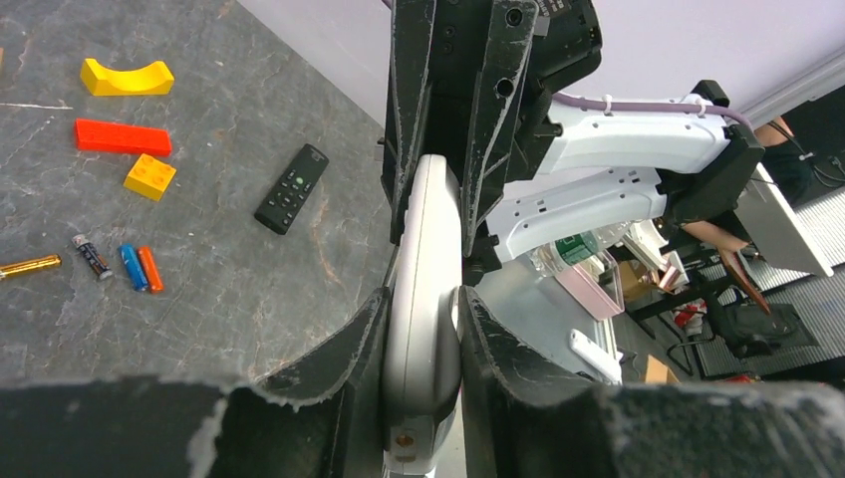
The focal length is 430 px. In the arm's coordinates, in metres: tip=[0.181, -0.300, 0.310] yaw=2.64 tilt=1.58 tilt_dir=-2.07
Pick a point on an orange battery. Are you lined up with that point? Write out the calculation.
Orange battery: pixel (144, 253)
Going straight down, the gripper lands at: (423, 293)
Gap right in the picture ≈ -0.083 m
Gap up in the picture ≈ 0.153 m
Picture right, in the arm's axes = (cos(yaw), sin(yaw)) = (cos(2.64), sin(2.64)) = (-0.877, 0.481)
Picture up, in the arm's axes = (-sin(yaw), cos(yaw)) = (-0.481, -0.877)
Move = gap right × picture right + gap up × picture up = -0.083 × (-0.877, 0.481) + 0.153 × (-0.481, -0.877) = (-0.001, -0.174) m
Target = tip + move = (0.181, -0.300) + (-0.001, -0.174) = (0.180, -0.474) m
Length of the move = √((-0.001)² + (-0.174)²) = 0.174 m
Lined up (within 0.02 m)? 0.174 ≥ 0.02, so no
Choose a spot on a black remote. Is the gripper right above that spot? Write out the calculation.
Black remote: pixel (291, 189)
Going straight down, the gripper lands at: (423, 293)
Gap right in the picture ≈ 0.024 m, after correcting for the viewing angle (in raw pixels, the point is left of the landing spot)
Gap up in the picture ≈ 0.302 m
Picture right, in the arm's axes = (cos(yaw), sin(yaw)) = (cos(2.64), sin(2.64)) = (-0.877, 0.481)
Picture up, in the arm's axes = (-sin(yaw), cos(yaw)) = (-0.481, -0.877)
Move = gap right × picture right + gap up × picture up = 0.024 × (-0.877, 0.481) + 0.302 × (-0.481, -0.877) = (-0.166, -0.253) m
Target = tip + move = (0.181, -0.300) + (-0.166, -0.253) = (0.015, -0.553) m
Length of the move = √((-0.166)² + (-0.253)²) = 0.303 m
Lined up (within 0.02 m)? 0.303 ≥ 0.02, so no
